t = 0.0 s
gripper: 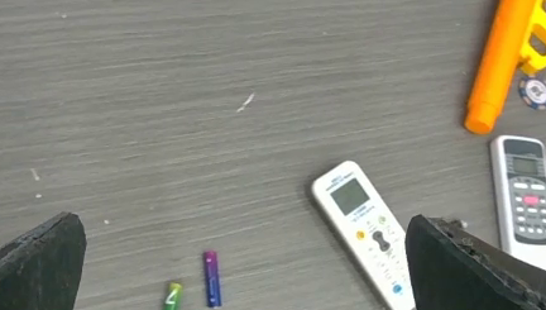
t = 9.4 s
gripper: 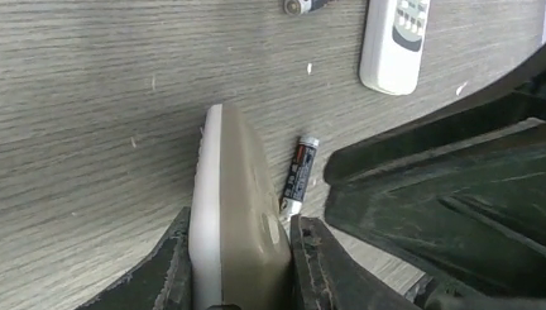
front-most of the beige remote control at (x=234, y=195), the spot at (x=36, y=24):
The beige remote control at (x=234, y=195)
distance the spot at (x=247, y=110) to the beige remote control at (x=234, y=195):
13.0 cm
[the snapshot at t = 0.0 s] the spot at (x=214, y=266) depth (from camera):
43.4 cm
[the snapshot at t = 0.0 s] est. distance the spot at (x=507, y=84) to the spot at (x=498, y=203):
11.8 cm
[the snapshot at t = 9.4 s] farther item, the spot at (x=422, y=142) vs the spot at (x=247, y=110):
The spot at (x=247, y=110)
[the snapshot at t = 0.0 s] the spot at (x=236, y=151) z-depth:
47.7 cm
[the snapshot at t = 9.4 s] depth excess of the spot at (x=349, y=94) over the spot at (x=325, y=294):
22.6 cm
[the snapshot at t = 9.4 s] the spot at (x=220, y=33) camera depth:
22.4 cm
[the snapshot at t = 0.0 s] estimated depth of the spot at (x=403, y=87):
54.3 cm
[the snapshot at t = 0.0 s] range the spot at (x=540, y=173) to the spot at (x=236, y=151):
29.6 cm
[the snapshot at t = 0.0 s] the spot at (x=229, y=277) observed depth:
44.1 cm
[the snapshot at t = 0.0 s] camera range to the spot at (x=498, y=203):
52.1 cm
